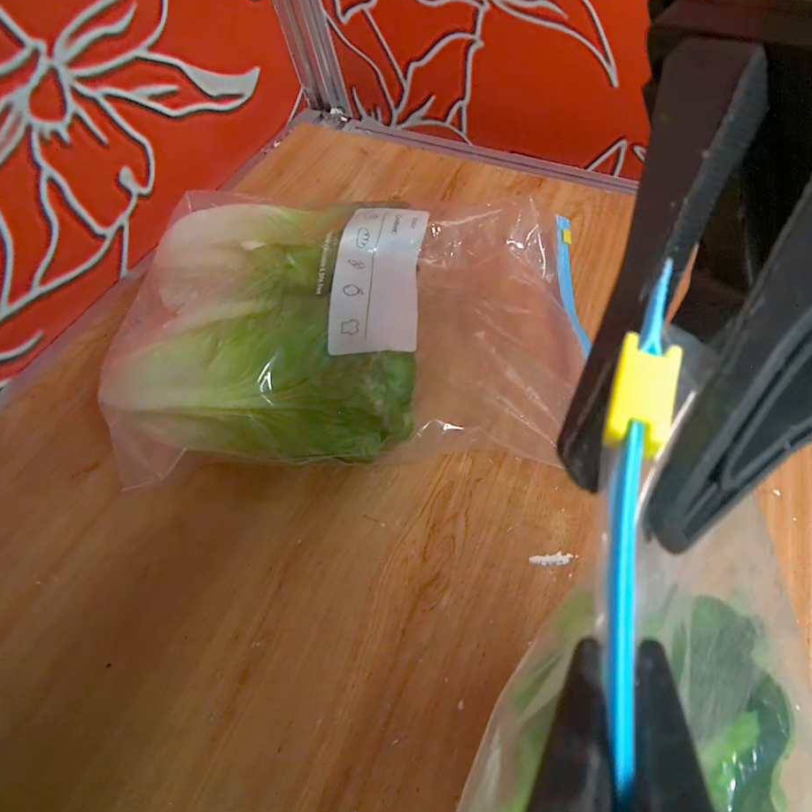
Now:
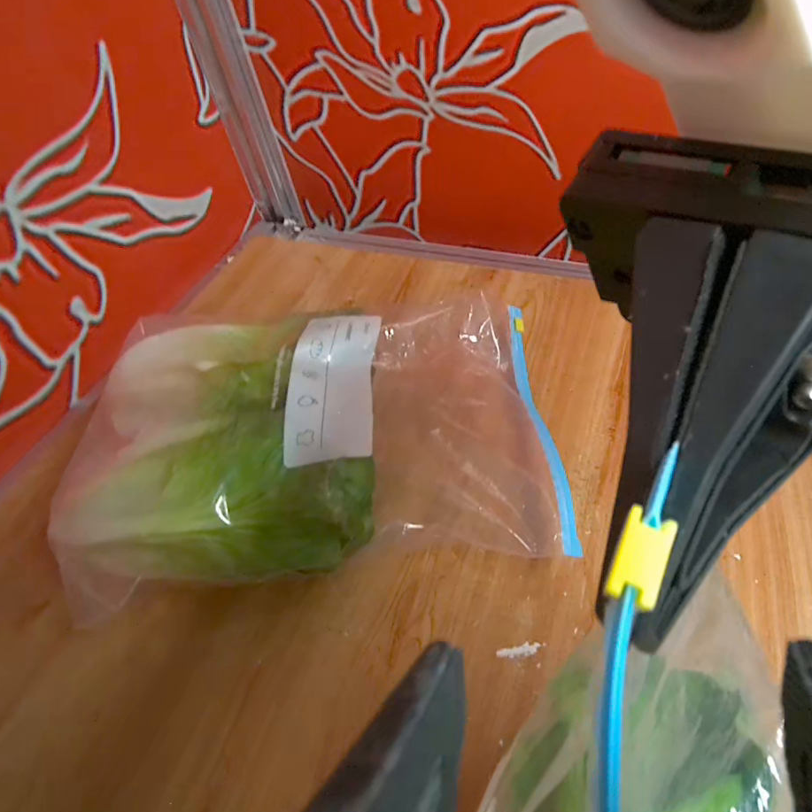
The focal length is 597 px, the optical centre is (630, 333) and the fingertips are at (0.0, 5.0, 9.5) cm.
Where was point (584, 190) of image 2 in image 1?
[680, 18]
